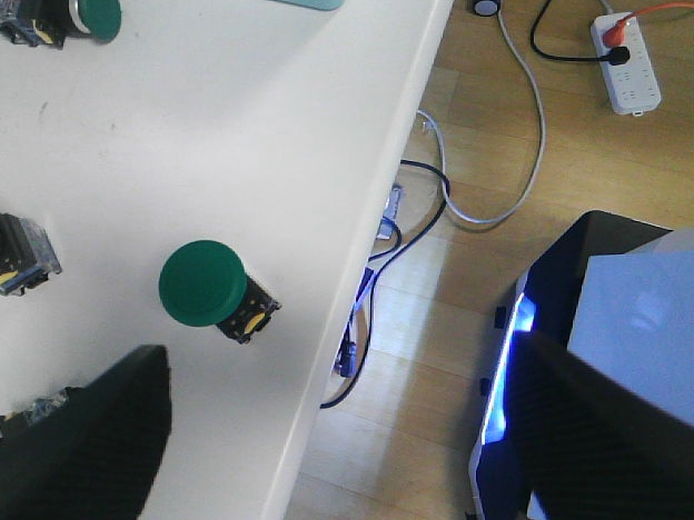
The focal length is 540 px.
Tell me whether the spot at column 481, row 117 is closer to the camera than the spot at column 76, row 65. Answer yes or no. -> No
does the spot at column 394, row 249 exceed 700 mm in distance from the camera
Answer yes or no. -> Yes
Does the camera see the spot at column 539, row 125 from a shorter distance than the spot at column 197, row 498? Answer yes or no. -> No
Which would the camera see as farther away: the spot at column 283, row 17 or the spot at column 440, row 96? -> The spot at column 440, row 96
